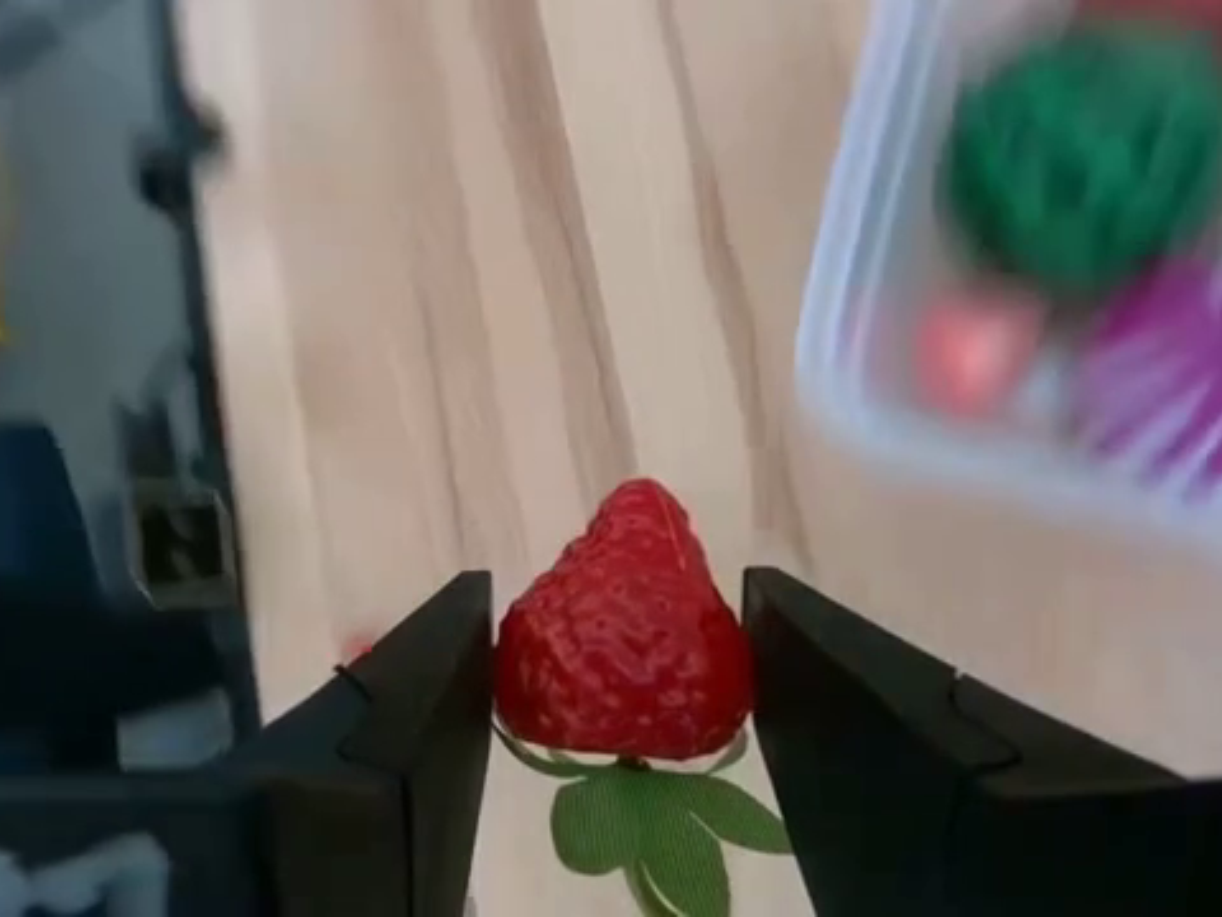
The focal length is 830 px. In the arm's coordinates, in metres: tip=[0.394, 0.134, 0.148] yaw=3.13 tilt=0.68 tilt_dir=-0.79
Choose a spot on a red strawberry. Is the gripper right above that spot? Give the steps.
Red strawberry: pixel (622, 632)
Where the gripper would land: (617, 603)
Gap right in the image ~ 0.010 m
Gap up in the image ~ -0.002 m
Image right, in the arm's axes = (cos(yaw), sin(yaw)) = (cos(3.13), sin(3.13)) = (-1.000, 0.012)
Image up, in the arm's axes = (-sin(yaw), cos(yaw)) = (-0.012, -1.000)
Move = gap right * image right + gap up * image up = 0.010 * (-1.000, 0.012) + (-0.002) * (-0.012, -1.000) = (-0.010, 0.002) m
Goal = tip + move = (0.394, 0.134) + (-0.010, 0.002) = (0.384, 0.136) m
Distance to move = sqrt((-0.010)**2 + 0.002**2) = 0.010 m
Lined up (within 0.02 m)? 0.010 < 0.02, so yes
